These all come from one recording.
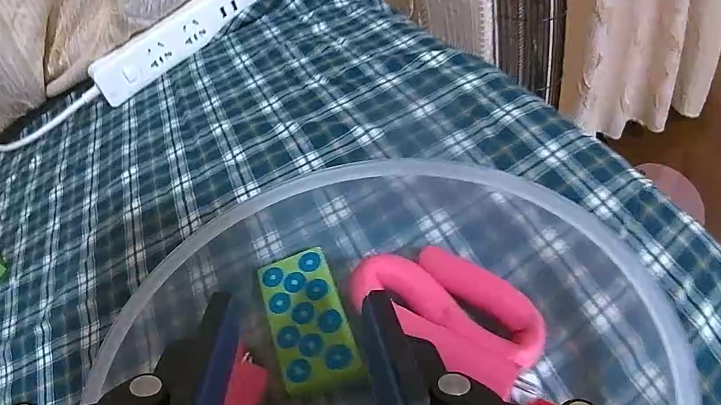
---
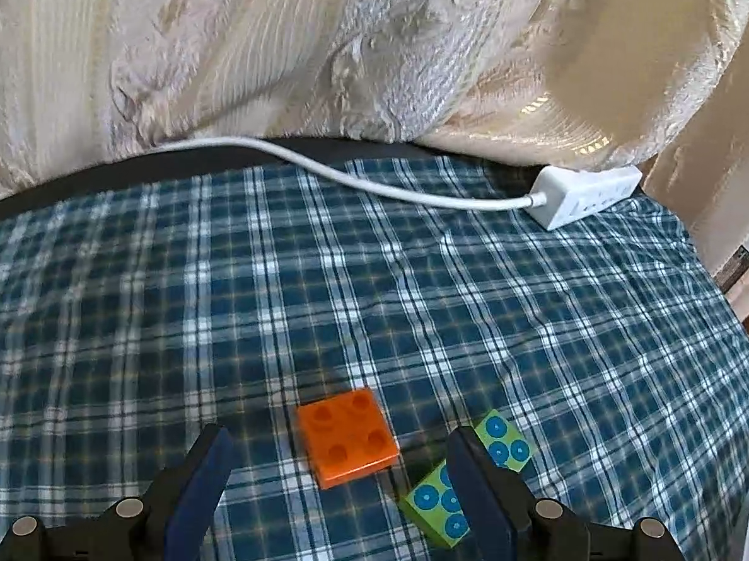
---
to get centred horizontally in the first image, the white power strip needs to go right.
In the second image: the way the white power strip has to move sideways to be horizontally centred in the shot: left.
